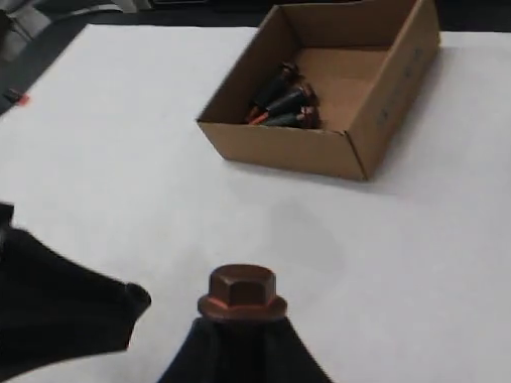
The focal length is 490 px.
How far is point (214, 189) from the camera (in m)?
0.41
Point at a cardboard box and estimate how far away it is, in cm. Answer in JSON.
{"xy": [386, 81], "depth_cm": 34.5}
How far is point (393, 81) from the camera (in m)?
0.35
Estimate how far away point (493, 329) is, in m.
0.25
